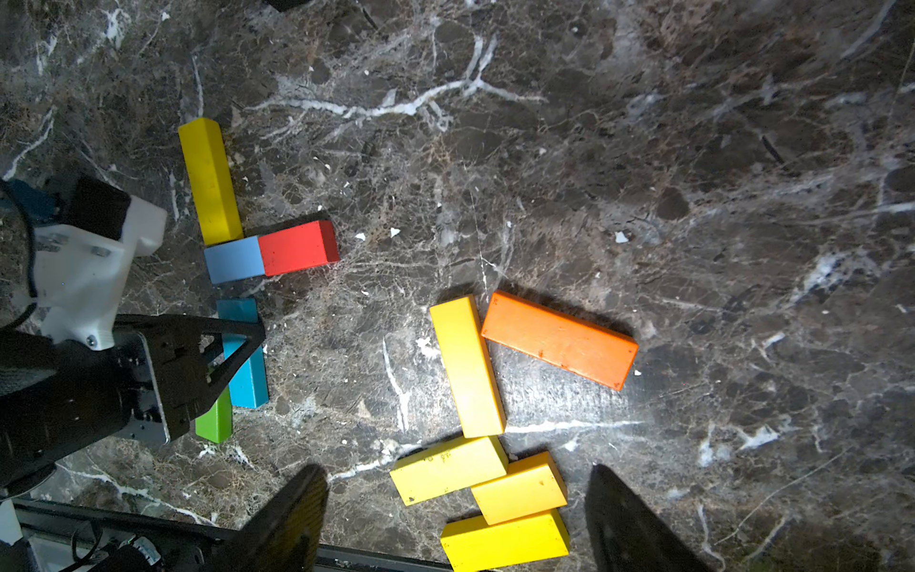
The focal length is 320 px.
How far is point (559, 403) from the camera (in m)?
0.215
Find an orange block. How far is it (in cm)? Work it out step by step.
Position in the image: (560, 340)
Edge pixels: (487, 313), (631, 366)
Size in pixels = √((631 - 487)² + (366 - 313)²) = 153 px
Actual size ≈ 8.8 cm
Distance = focal length · actual size / size in pixels = 320 · 8.8 / 153 = 18.4 cm
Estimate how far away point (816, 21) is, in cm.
15.1
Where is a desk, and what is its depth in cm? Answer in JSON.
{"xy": [693, 197], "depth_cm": 17.5}
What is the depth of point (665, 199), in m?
0.179
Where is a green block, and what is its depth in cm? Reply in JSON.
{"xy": [214, 425], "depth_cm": 29.2}
